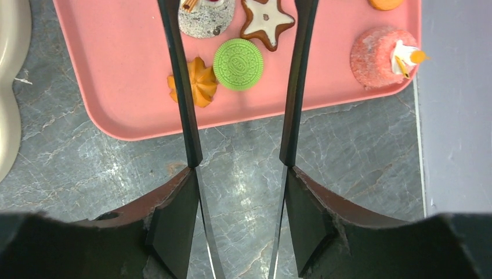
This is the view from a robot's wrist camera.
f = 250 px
Is it wrong to say that the pink pastry near (383, 57) sits left of the orange cookie near (199, 88) from the camera's point of view?
a) yes
b) no
Answer: a
If the column index for the pink pastry near (383, 57) were accidentally copied from the star cookie near (268, 17), would it be too large or too small, with columns numbered left to right?
a) too small
b) too large
Answer: a
Cropping away the lower part of the picture bit by bit, which of the star cookie near (268, 17) or the orange cookie near (199, 88) is the last to remain?
a) the star cookie
b) the orange cookie
Answer: a
